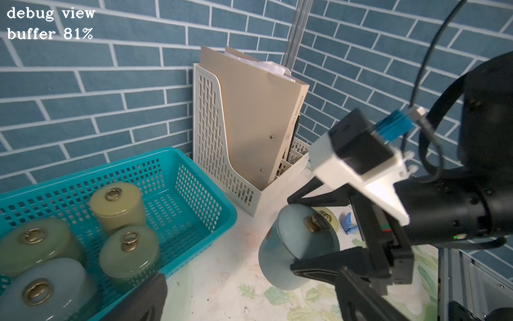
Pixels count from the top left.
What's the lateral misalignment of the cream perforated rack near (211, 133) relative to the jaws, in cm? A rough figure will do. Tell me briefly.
10 cm to the left, more or less.
